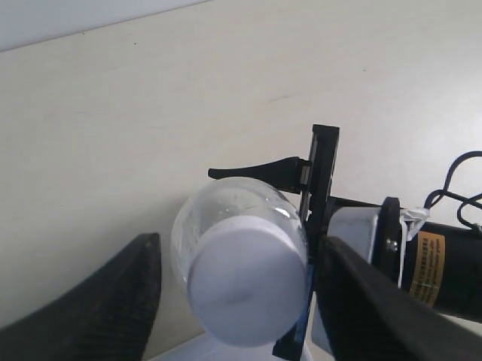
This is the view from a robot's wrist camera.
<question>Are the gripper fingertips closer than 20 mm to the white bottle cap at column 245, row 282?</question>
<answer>Yes</answer>
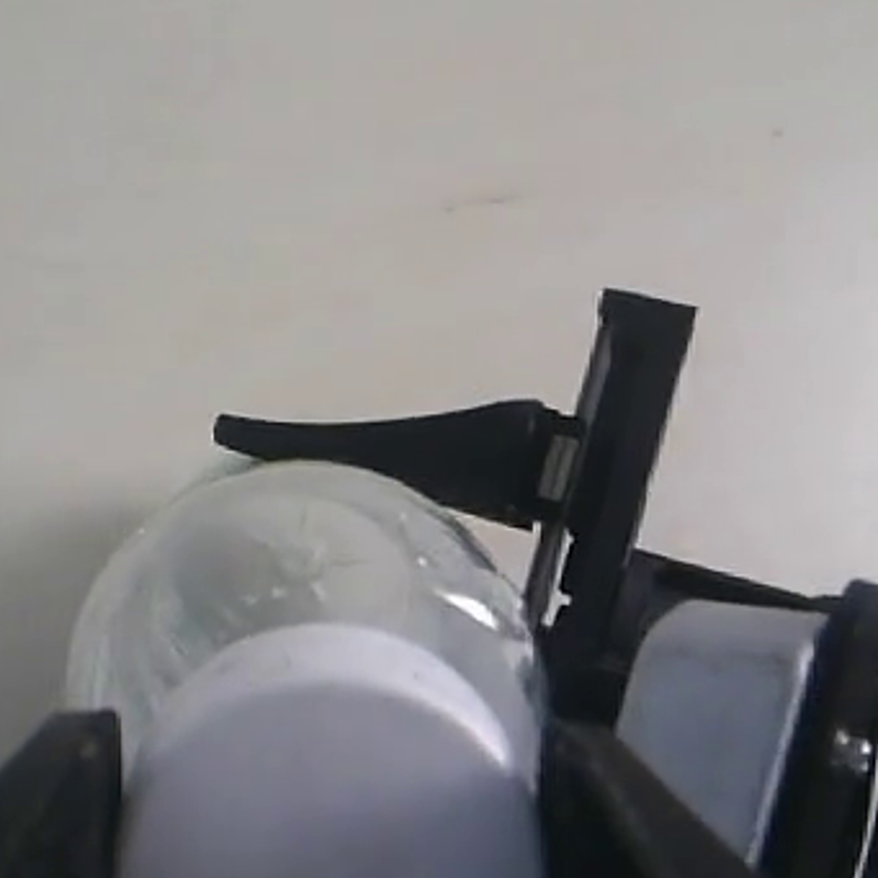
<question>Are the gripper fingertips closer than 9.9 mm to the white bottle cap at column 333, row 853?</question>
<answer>No</answer>
